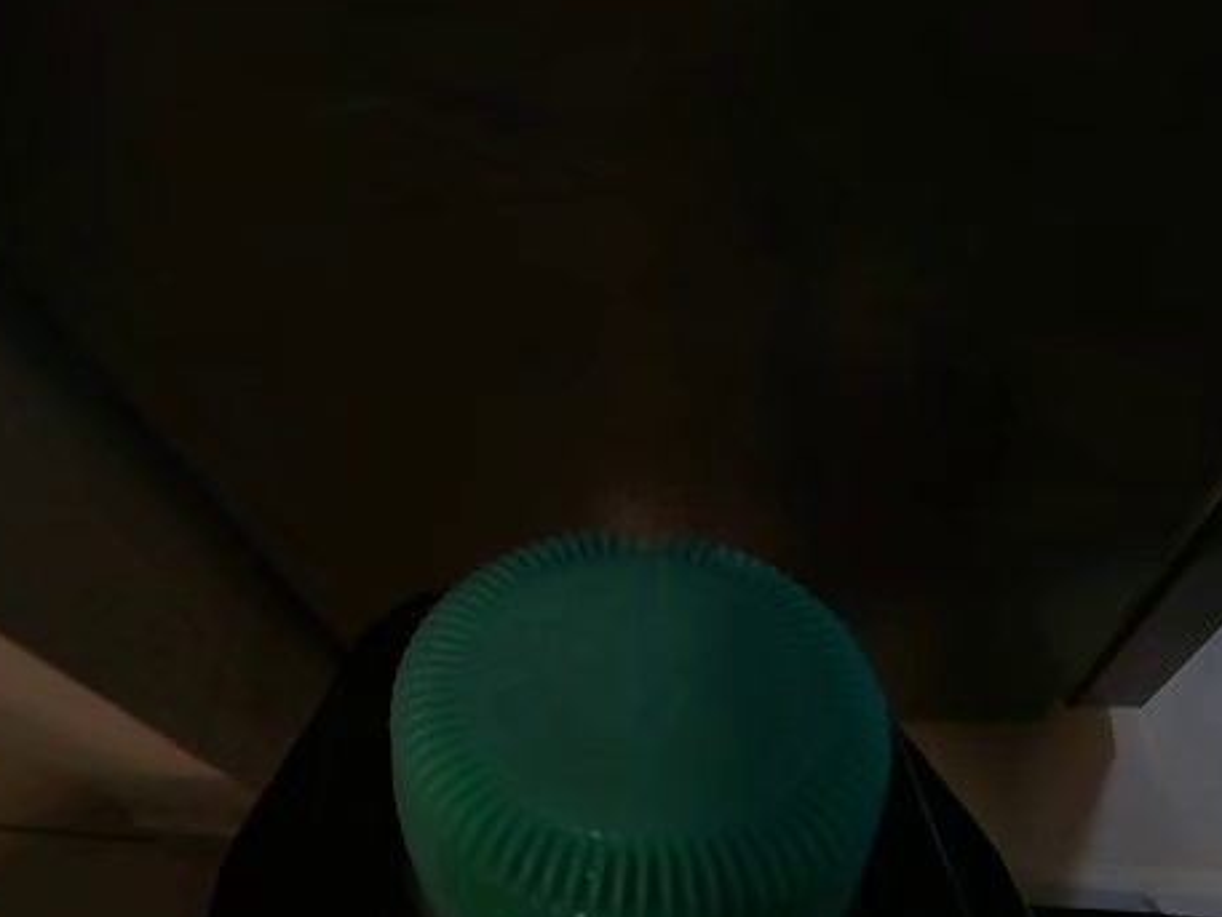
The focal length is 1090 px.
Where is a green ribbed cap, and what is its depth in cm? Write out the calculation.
Location: (640, 725)
Opposite edges: (397, 784), (883, 784)
Span in the image = 883 - 397 = 486 px
Actual span ~ 3.1 cm
Depth = focal length * actual span / span in the image = 1090 * 3.1 / 486 = 7.0 cm
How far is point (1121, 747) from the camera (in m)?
0.828
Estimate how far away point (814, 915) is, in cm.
6.4
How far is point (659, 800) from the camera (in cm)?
6.4
